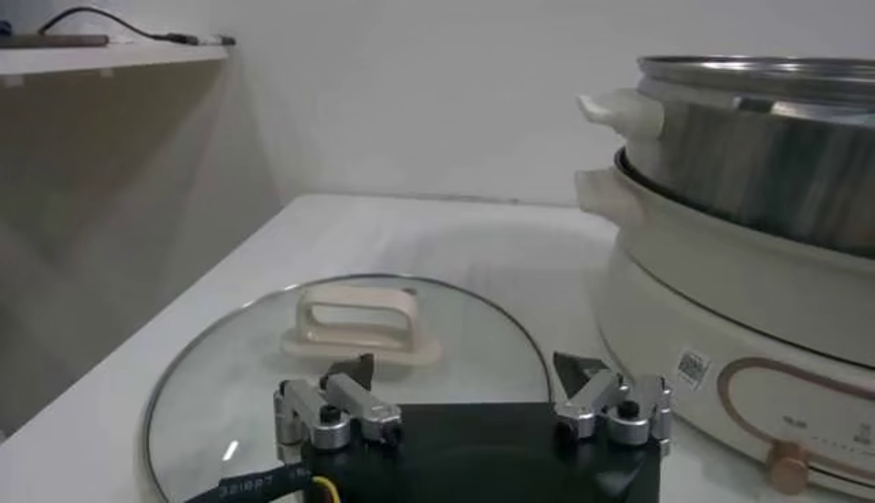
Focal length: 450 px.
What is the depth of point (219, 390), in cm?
32.2
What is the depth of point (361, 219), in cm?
61.0
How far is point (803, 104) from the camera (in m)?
0.198
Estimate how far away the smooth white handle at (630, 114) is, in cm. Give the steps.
Actual span ≈ 4.6 cm
Endpoints: (584, 114), (663, 114)
Span in pixels = 663 - 584 = 79 px
Distance = focal length × actual span / span in pixels = 450 × 4.6 / 79 = 26.2 cm
